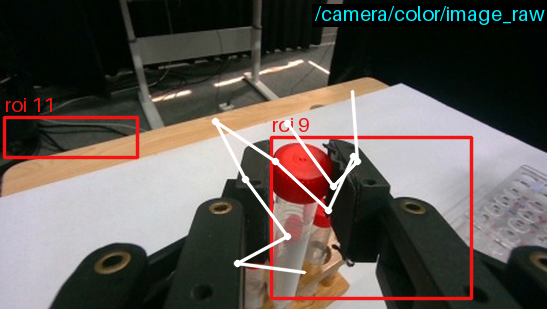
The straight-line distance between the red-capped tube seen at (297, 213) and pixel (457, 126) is 59.1cm.
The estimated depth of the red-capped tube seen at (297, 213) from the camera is 9.5cm.
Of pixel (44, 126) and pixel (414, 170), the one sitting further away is pixel (44, 126).
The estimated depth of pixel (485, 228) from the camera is 27.5cm.
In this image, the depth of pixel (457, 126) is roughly 55.8cm.
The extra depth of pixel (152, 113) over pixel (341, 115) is 103.0cm.
